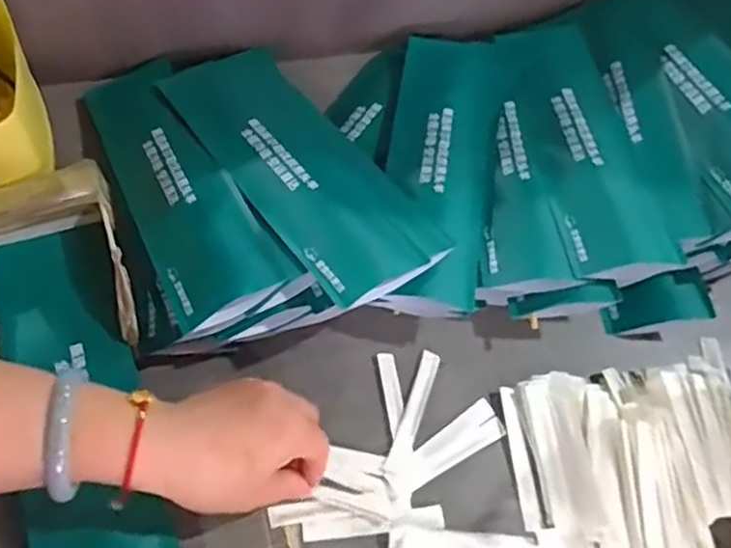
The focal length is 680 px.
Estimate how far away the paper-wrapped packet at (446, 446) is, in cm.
46.6
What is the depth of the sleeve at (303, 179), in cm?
54.5
